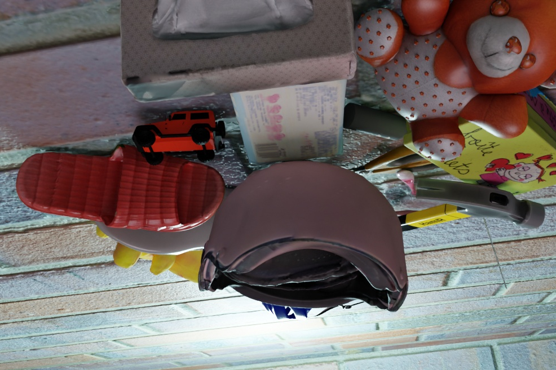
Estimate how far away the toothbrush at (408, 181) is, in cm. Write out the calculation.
Opposite edges: (397, 171), (416, 193)
Real span across the line of sight ≈ 4.3 cm
Span in the image = sqrt((416 - 397)^2 + (193 - 171)^2) = 29 px
Focal length ≈ 520 px
Depth = focal length * real span / span in the image = 520 * 4.3 / 29 = 77.1 cm
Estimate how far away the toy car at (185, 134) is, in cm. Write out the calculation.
Opposite edges: (132, 139), (226, 133)
Real span across the line of sight ≈ 10.6 cm
Span in the image = sqrt((226 - 132)^2 + (139 - 133)^2) = 94 px
Depth = focal length * real span / span in the image = 520 * 10.6 / 94 = 58.6 cm
